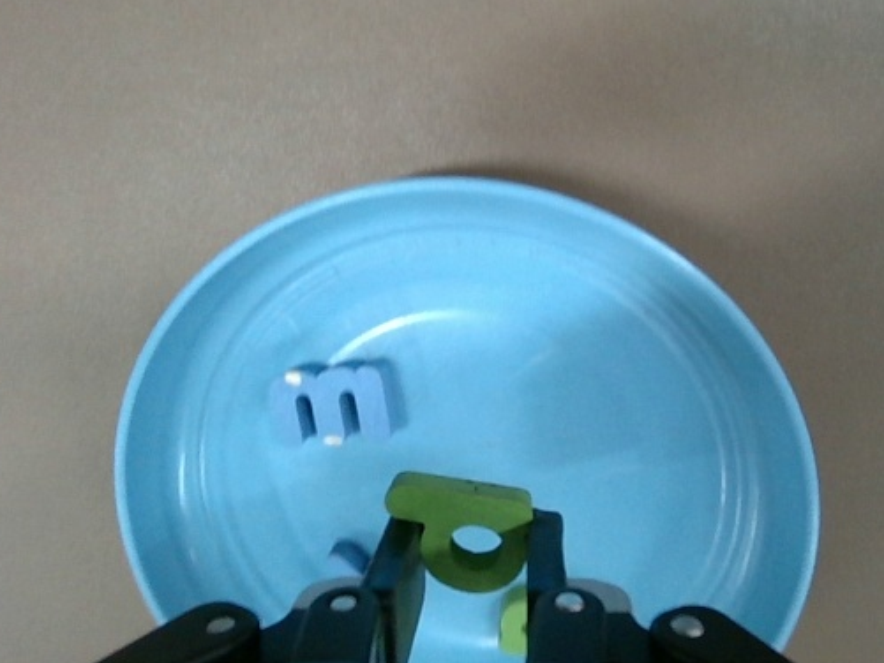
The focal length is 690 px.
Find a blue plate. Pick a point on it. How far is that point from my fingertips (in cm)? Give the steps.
Where the fingertips would meet: at (472, 576), depth ~ 16.4 cm
Blue plate: at (563, 362), depth ~ 20.0 cm
Forward = object depth - fingertip depth = 20.0 - 16.4 = 3.6 cm
Right of the fingertips ~ 2.4 cm
Down from the fingertips ~ -4.9 cm
Straight-line distance = sqrt(forward**2 + right**2 + down**2) = sqrt(3.6**2 + 2.4**2 + (-4.9)**2) = 6.5 cm
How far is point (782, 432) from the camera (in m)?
0.181
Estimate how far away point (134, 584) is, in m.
0.238
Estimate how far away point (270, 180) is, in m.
0.197
